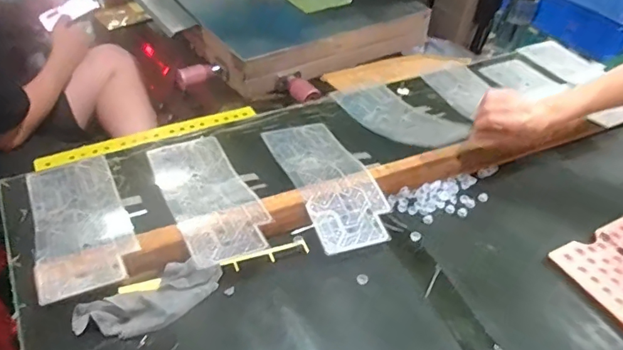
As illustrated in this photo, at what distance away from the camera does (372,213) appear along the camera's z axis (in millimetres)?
672

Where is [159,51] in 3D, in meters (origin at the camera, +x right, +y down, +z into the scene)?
(-0.447, -0.361, 1.429)

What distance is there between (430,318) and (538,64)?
722 millimetres

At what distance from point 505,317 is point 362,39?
2.220ft

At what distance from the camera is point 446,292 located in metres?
0.61

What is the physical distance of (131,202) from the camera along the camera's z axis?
0.68 m

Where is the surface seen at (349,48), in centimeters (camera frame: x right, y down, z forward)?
(8.0, -26.9, 105.7)

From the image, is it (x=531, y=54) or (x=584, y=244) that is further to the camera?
(x=531, y=54)

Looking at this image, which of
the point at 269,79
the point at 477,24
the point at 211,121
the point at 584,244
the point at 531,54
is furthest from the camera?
the point at 477,24

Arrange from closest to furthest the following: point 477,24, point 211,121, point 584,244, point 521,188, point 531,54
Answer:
point 584,244, point 521,188, point 211,121, point 531,54, point 477,24

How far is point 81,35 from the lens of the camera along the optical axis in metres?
1.18

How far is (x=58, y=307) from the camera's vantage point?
1.817ft

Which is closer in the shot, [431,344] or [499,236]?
[431,344]

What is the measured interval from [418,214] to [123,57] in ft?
2.91

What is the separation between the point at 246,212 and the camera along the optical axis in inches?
25.11

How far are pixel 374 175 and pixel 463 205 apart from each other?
0.14 metres

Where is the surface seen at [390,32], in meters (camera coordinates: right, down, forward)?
(0.173, -0.313, 1.098)

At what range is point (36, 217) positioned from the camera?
64.5 centimetres

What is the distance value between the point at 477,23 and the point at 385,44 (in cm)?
32.5

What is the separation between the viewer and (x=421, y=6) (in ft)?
3.71

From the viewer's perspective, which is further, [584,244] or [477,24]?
[477,24]

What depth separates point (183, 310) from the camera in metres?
0.56

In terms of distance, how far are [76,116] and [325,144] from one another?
2.299 ft
